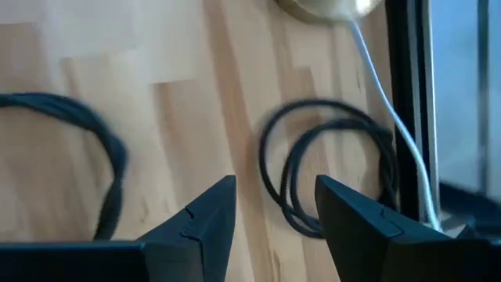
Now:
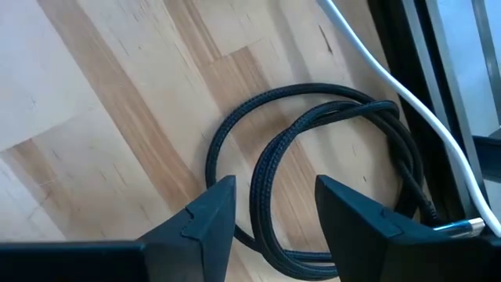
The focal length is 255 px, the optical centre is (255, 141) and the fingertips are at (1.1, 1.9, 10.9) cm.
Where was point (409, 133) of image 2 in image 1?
[396, 155]
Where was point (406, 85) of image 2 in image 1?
[400, 118]
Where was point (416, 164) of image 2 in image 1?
[395, 178]
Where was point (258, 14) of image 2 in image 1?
[321, 49]
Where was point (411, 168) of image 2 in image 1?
[391, 179]
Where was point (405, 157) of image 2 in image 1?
[389, 171]
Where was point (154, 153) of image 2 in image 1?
[234, 118]
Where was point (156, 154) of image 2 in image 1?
[235, 119]
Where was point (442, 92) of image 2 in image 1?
[423, 129]
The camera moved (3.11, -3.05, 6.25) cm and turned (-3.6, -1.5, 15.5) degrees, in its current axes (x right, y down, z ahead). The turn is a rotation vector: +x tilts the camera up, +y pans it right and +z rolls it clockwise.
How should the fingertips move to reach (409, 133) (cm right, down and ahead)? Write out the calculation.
In image 1: (396, 155)
Lens distortion: small
Corrected for the turn = (396, 155) rotated by (3.6, 1.5, -15.5) degrees = (402, 99)
Shift in y = 99 - 133 = -34 px
Pixels from centre = 99 - 141 = -42 px
Depth = (focal length * move down - pixels from centre * move ahead) / shift = (255 * (-3.05) - (-42) * 6.25) / (-34) = (-777.75 - (-262.5)) / (-34) = -515.25 / (-34) = 15.2 cm
Right of the camera = (x - centre x) * depth / focal length = (409 - 255) * 15.2 / 255 = 9.2 cm
Down from the camera = (y - centre y) * depth / focal length = (133 - 141) * 15.2 / 255 = -0.5 cm
From the fingertips = (right, down, depth) - fingertips = (9.2, -0.5, 15.2) - (1.1, 1.9, 10.9) = (8.1, -2.4, 4.3) cm
Would the fingertips close on that exact spot? no
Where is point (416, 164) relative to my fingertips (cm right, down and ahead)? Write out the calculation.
In image 1: (395, 178)
Lens distortion: small
Corrected for the turn = (395, 178) rotated by (3.6, 1.5, -15.5) degrees = (406, 122)
Shift in y = 122 - 164 = -42 px
Pixels from centre = 122 - 141 = -19 px
Depth = (focal length * move down - pixels from centre * move ahead) / shift = (255 * (-3.05) - (-19) * 6.25) / (-42) = (-777.75 - (-118.75)) / (-42) = -659 / (-42) = 15.7 cm
Right of the camera = (x - centre x) * depth / focal length = (416 - 255) * 15.7 / 255 = 9.9 cm
Down from the camera = (y - centre y) * depth / focal length = (164 - 141) * 15.7 / 255 = 1.4 cm
From the fingertips = (right, down, depth) - fingertips = (9.9, 1.4, 15.7) - (1.1, 1.9, 10.9) = (8.8, -0.5, 4.8) cm
Would the fingertips close on that exact spot? no
